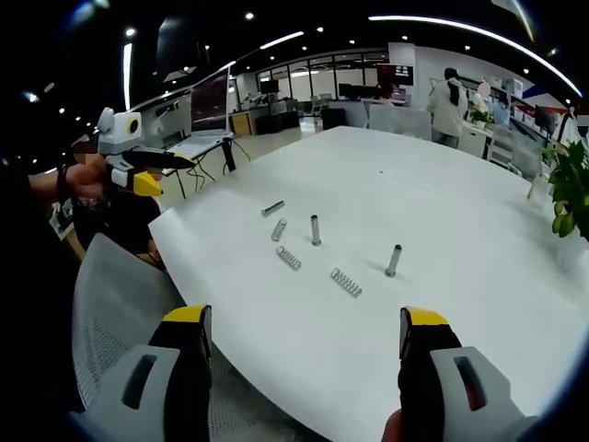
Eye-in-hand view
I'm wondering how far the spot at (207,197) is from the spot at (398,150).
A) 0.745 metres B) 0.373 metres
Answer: A
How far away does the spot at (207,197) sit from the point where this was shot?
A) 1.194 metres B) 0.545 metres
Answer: B
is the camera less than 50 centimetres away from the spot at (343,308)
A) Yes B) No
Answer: A
